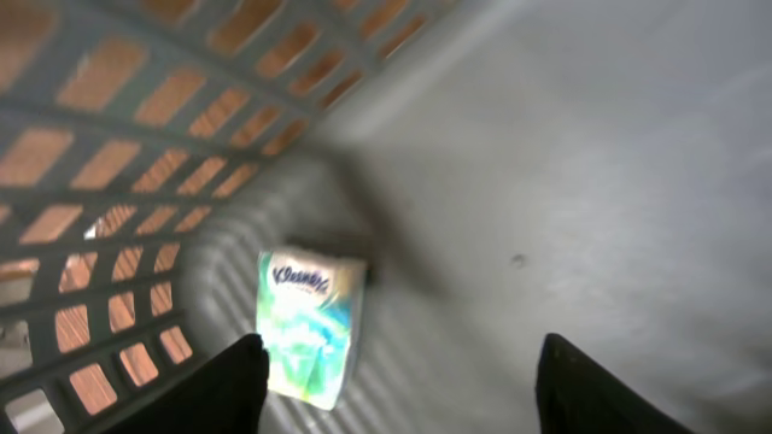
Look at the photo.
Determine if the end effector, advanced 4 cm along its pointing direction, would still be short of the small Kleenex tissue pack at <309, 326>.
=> yes
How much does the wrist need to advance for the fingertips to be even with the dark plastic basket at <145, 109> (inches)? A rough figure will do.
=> 2 in.
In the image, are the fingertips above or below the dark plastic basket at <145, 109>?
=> In the image, the fingertips are below the dark plastic basket at <145, 109>.
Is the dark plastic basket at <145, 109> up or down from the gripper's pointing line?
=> It's up in the gripper's frame.
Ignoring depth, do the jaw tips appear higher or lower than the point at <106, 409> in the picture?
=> In the picture, the jaw tips appear higher than the point at <106, 409>.
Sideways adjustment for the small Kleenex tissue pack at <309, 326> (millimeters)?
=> About 38 mm left.
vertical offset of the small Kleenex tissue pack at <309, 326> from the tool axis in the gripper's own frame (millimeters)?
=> It's 61 mm down.
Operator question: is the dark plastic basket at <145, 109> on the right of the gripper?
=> no
